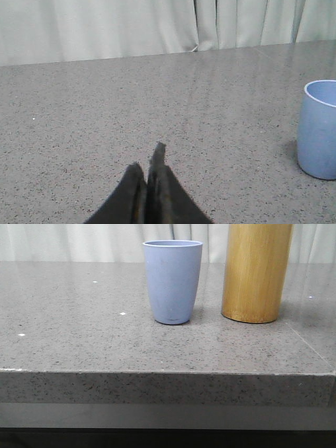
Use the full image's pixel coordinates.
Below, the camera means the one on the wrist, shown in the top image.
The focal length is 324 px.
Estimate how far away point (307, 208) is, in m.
0.361
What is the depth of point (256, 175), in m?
0.411
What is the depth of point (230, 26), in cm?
84.4
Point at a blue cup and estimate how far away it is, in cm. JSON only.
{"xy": [331, 129], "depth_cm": 35.7}
